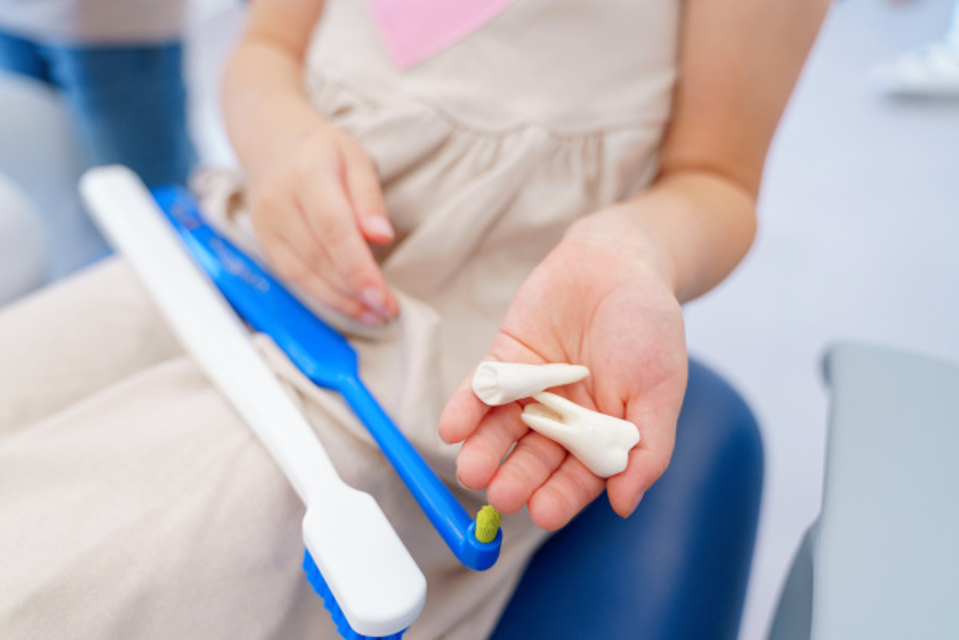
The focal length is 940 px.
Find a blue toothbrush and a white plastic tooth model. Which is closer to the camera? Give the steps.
Blue toothbrush: at (323, 367), depth ≈ 39.2 cm
White plastic tooth model: at (521, 380), depth ≈ 31.5 cm
Compare the depths: 31.5 < 39.2
Closer: white plastic tooth model
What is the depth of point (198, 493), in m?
0.34
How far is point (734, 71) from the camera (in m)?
0.43
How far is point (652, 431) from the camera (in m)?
0.32
